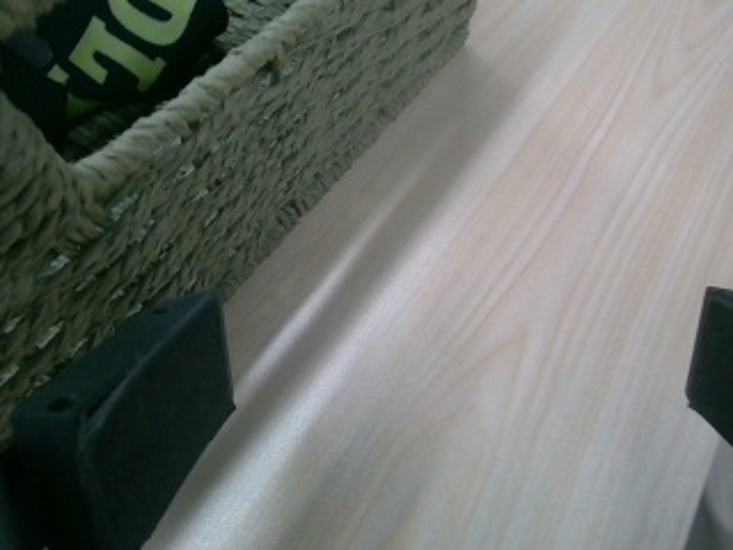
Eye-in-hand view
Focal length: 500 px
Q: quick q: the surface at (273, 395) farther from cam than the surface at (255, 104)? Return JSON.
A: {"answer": true}
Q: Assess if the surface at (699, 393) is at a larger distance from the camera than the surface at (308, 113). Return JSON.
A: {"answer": false}
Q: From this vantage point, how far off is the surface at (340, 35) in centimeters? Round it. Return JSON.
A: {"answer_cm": 13}
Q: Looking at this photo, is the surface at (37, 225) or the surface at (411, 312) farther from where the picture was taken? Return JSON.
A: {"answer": "surface at (411, 312)"}
